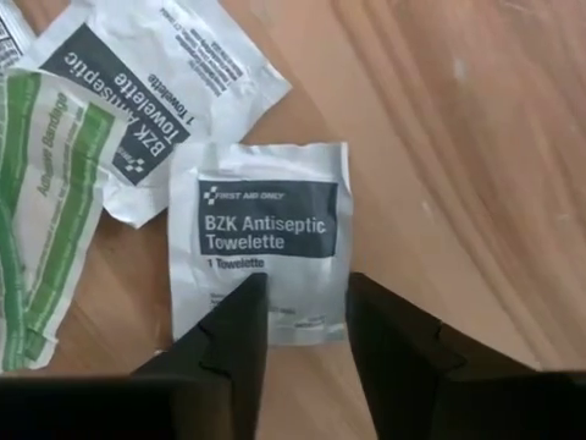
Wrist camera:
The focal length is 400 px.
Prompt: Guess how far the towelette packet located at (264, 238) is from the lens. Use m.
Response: 0.105m.

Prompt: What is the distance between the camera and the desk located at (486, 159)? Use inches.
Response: 4.1in.

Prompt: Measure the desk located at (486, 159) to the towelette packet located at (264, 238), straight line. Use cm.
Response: 6.1cm.

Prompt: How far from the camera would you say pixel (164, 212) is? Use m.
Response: 0.105m.

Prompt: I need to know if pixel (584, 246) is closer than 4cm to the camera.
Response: No.

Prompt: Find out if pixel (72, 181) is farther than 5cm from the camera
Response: Yes.

